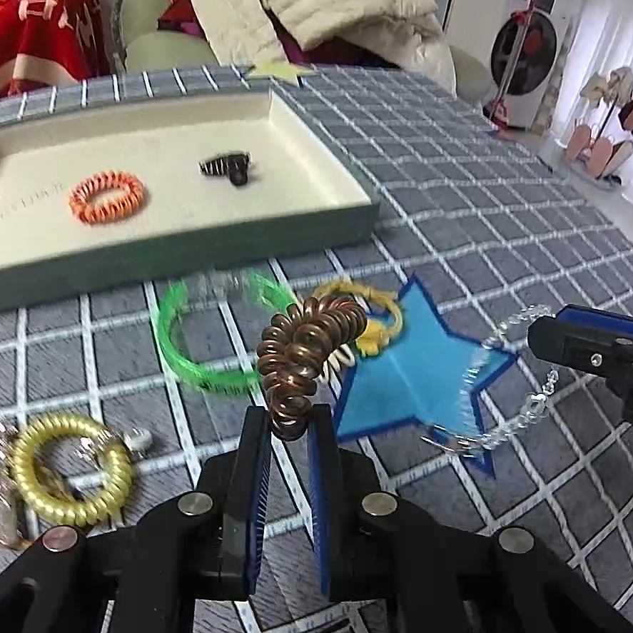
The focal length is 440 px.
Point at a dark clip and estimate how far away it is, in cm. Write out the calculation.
Position in the image: (227, 168)
Edges: (200, 169), (249, 169)
Apparent size = 249 − 200 = 49 px
Physical size ≈ 3.7 cm
Distance = focal length × physical size ÷ apparent size = 440 × 3.7 ÷ 49 = 33.2 cm
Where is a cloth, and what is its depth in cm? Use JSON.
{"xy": [534, 216], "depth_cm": 36.8}
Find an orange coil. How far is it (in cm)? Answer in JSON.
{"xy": [107, 197], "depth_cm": 29.4}
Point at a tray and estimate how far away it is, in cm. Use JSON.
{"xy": [327, 229], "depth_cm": 27.2}
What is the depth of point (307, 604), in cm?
14.4
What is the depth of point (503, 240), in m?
0.330
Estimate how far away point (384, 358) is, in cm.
23.4
